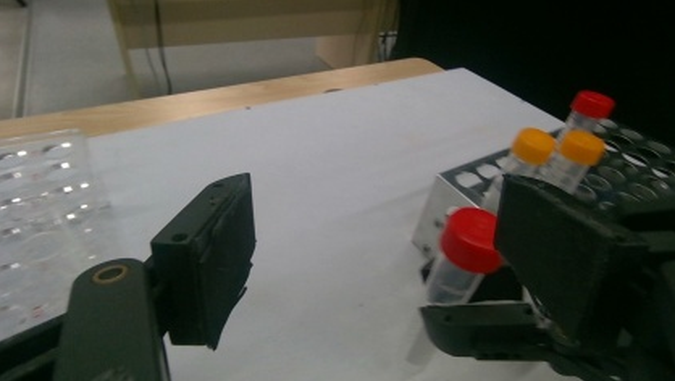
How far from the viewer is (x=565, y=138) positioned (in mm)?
197

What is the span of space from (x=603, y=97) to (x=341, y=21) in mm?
1597

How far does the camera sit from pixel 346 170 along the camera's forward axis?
0.36 meters

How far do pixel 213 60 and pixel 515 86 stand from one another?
1681 mm

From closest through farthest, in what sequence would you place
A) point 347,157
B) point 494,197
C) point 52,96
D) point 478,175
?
point 494,197
point 478,175
point 347,157
point 52,96

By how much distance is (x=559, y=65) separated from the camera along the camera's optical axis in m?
0.94

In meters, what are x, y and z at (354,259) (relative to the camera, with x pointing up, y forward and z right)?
(-0.054, 0.275, 0.013)

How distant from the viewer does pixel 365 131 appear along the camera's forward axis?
41.6cm

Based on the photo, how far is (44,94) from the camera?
1.61 metres

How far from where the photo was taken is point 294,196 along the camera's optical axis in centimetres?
32.0

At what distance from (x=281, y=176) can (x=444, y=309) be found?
0.774 ft

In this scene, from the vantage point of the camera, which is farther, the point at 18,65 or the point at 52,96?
the point at 18,65

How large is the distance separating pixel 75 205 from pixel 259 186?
150 mm

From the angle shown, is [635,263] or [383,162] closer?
[635,263]

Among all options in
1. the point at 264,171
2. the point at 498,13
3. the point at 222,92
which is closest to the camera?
the point at 264,171

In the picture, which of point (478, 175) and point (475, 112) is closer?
point (478, 175)

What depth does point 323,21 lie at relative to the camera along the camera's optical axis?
1.60m

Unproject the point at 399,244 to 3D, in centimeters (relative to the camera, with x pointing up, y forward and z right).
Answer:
(-4.5, 29.2, 5.2)

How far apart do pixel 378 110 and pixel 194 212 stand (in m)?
0.41

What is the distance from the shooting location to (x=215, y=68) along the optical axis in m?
1.98

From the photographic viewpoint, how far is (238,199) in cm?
8.4

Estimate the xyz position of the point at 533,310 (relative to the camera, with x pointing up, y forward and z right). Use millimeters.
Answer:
(-43, 124, 70)

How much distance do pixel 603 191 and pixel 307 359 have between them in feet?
0.78
